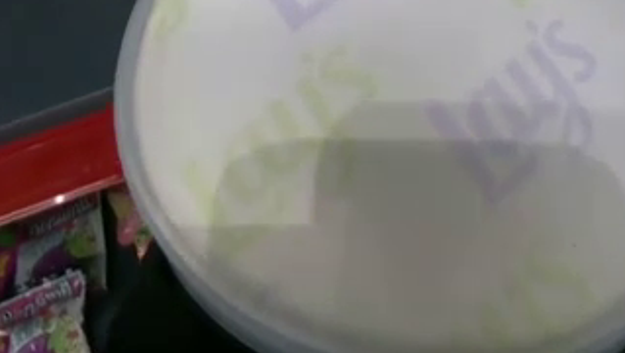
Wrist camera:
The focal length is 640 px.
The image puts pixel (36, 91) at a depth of 32.6 centimetres.
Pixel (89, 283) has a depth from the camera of 71.9 centimetres.
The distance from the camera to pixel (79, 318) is 68.1 centimetres.
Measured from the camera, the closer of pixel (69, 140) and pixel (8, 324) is pixel (69, 140).
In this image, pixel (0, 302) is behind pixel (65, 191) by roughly 37.7 centimetres.
